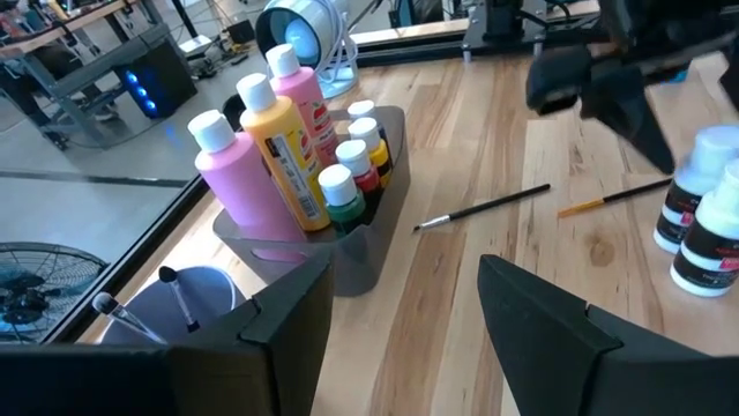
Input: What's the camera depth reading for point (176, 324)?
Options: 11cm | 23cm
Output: 23cm
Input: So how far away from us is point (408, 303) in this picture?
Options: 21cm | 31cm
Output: 31cm
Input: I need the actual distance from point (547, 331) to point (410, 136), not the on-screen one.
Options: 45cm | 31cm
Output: 45cm
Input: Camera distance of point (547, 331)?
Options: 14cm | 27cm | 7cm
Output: 7cm
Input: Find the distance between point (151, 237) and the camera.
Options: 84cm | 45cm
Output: 45cm
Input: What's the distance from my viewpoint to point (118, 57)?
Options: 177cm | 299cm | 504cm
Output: 299cm
